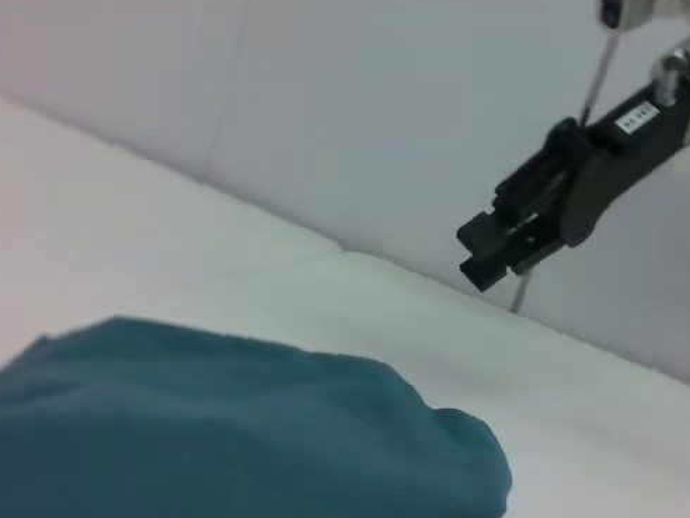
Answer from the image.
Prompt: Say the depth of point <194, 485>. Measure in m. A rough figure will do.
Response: 0.25 m

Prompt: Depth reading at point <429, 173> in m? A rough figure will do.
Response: 0.82 m

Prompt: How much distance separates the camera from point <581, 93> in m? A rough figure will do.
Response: 0.75 m

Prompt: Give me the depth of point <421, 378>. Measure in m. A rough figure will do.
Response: 0.57 m

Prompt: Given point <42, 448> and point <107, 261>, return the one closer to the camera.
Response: point <42, 448>

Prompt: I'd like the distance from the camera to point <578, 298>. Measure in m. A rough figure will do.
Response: 0.77 m

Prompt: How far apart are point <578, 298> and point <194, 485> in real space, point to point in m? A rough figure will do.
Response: 0.58 m

